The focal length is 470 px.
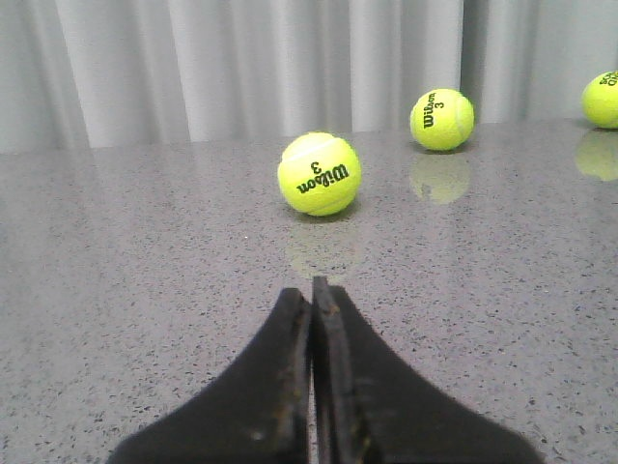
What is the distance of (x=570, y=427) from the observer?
188 mm

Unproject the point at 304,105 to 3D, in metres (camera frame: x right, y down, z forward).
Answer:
(-0.007, -0.144, 0.651)

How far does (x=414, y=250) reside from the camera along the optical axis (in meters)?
0.331

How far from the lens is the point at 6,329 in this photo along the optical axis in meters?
0.288

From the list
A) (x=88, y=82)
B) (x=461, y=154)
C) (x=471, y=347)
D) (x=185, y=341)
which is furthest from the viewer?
(x=88, y=82)

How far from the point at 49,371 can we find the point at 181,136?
0.473m

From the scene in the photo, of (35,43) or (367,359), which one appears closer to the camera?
(367,359)

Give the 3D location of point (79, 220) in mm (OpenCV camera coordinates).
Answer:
(-214, 10, 443)

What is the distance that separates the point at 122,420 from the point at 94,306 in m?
0.108

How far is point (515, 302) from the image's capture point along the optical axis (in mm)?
266

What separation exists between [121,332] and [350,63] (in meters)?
0.475

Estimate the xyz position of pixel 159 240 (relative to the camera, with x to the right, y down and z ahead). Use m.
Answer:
(-0.122, 0.024, 0.387)

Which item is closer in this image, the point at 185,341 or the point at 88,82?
the point at 185,341

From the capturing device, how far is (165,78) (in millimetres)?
649

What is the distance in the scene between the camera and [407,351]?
0.237m

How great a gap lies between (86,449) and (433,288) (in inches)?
7.70

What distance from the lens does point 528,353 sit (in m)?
0.227

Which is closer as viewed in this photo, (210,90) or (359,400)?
(359,400)

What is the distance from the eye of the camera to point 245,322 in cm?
27.1

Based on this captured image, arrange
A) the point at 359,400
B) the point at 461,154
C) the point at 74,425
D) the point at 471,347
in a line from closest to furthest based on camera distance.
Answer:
the point at 359,400, the point at 74,425, the point at 471,347, the point at 461,154

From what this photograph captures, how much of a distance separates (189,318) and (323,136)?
18.0cm

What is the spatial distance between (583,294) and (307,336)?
22.5cm

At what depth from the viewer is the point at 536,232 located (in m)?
0.339
